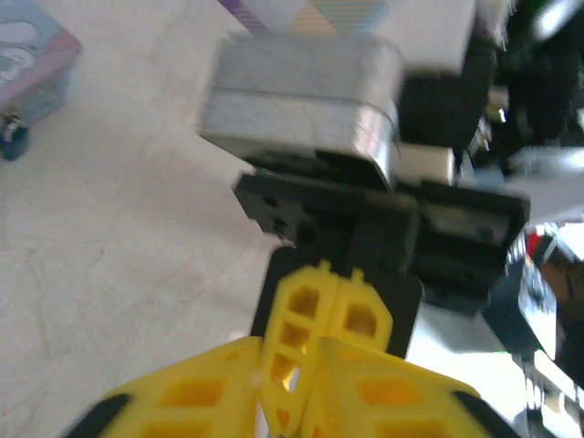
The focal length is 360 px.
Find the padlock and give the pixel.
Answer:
[11, 143]

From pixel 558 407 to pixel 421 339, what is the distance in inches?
17.24

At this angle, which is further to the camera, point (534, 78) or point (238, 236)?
point (238, 236)

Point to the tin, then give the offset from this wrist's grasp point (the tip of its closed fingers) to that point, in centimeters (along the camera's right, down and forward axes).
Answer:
(32,54), offset (-20.5, -16.9, 19.2)

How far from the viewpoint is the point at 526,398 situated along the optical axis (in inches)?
27.48

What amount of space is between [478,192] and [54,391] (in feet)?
1.061

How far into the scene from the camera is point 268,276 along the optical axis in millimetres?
124

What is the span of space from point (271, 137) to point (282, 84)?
0.035ft

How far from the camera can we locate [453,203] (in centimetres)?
11.9

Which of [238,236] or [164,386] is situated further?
[238,236]

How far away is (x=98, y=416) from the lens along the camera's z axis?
5.7 cm

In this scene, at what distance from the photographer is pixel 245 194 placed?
137 millimetres

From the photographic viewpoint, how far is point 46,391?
273 millimetres

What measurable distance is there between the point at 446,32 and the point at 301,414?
109 millimetres

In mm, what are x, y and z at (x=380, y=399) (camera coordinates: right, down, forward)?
(19, 37, 73)

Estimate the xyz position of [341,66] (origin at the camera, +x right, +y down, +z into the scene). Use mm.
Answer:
(10, -29, 67)

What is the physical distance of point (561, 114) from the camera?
0.531 feet

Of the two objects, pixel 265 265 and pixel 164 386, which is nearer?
pixel 164 386

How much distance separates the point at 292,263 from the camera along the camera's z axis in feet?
0.403
